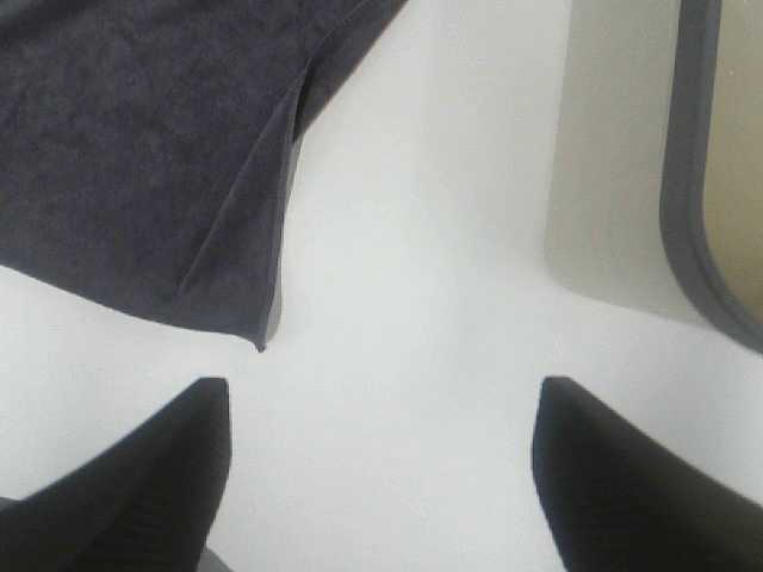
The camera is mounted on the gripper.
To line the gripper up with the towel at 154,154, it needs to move 6 in left.
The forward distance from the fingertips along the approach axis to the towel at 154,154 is 11 in.
